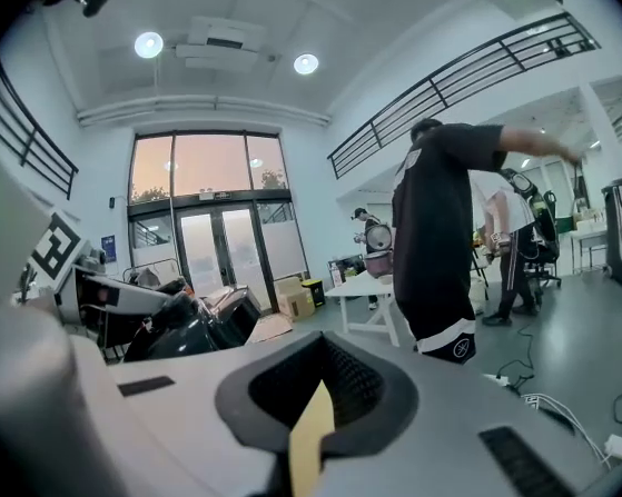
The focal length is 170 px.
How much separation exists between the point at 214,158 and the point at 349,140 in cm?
319.6

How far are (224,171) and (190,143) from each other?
3.574ft

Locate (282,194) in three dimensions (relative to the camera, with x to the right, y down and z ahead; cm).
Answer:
(-68.6, -127.2, 382.5)

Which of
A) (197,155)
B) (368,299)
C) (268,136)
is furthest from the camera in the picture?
(268,136)

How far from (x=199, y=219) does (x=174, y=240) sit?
24.65 inches

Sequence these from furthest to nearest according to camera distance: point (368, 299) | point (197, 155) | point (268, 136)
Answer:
point (268, 136) > point (197, 155) > point (368, 299)

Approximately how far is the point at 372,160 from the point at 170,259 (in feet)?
14.262

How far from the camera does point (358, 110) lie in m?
3.232

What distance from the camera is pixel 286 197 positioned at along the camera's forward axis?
3868mm

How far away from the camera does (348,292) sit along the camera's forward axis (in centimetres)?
115.3

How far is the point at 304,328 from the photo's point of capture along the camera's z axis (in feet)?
7.823

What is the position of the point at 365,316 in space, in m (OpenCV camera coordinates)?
(0.793, 1.008, 2.291)

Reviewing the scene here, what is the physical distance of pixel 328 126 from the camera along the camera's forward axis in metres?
4.197

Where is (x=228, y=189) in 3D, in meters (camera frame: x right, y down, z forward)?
(-1.765, -1.248, 3.330)

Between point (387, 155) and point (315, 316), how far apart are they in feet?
10.957

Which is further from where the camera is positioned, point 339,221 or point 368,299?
point 339,221

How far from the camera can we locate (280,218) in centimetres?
382.0

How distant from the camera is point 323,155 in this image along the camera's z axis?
4305 millimetres

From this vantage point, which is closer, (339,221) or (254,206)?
(254,206)

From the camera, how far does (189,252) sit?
9.325ft

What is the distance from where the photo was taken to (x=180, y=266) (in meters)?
2.698

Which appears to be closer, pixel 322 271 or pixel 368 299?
pixel 368 299

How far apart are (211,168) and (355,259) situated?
142.65 inches
